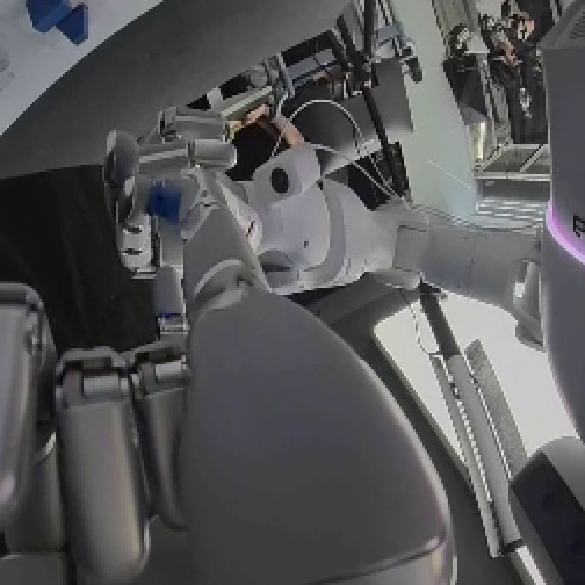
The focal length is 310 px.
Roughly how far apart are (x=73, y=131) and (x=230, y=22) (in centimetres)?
24.8

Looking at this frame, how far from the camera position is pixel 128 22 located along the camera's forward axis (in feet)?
0.680

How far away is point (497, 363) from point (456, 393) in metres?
0.116

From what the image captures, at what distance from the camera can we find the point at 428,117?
3853mm

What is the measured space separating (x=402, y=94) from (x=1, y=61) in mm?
2062

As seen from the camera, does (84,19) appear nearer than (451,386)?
Yes

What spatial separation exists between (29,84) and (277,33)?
45.0 cm

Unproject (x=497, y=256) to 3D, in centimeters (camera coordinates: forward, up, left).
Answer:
(42.8, 4.7, -31.6)

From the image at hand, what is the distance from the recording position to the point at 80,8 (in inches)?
5.55

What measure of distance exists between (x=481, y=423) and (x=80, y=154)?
2.962 ft

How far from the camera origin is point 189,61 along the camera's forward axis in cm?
41.1

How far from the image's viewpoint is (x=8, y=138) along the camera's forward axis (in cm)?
21.7

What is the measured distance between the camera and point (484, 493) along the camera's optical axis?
0.501 meters

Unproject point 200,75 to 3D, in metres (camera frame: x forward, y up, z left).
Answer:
(0.500, 0.320, 0.155)

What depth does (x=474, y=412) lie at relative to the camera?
2.063 ft

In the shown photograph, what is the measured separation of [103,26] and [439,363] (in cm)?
83.4

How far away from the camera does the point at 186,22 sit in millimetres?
291

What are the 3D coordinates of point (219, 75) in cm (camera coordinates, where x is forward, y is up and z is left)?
(57.0, 35.8, 13.7)

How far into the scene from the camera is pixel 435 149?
4.074 metres
